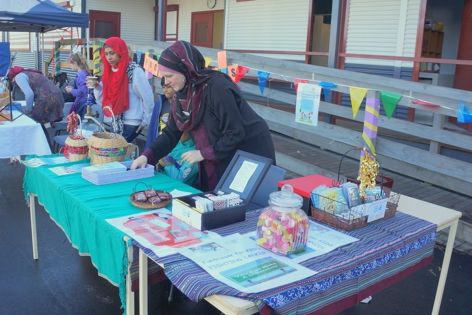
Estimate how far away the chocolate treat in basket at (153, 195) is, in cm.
232.8
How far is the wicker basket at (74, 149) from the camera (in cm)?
325.8
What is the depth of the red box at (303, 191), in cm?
243.8
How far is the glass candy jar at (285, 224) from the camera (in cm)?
174.4
